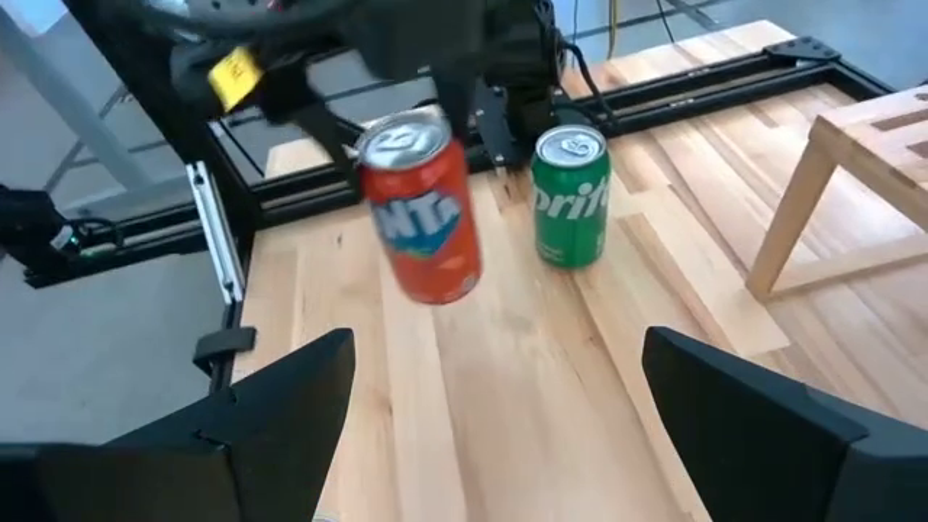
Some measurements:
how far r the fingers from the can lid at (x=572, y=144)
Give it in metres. 0.30
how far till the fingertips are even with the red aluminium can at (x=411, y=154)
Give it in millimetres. 170
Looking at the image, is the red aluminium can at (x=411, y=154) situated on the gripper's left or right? left
